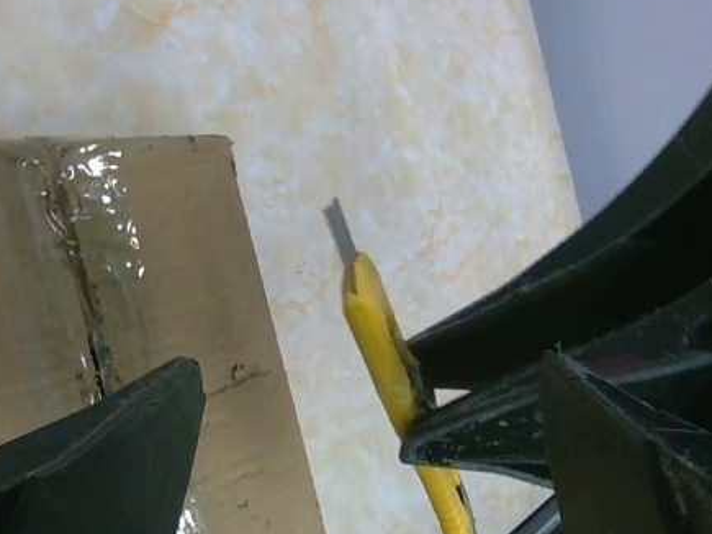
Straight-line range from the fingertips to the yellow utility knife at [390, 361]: 0.3 inches.
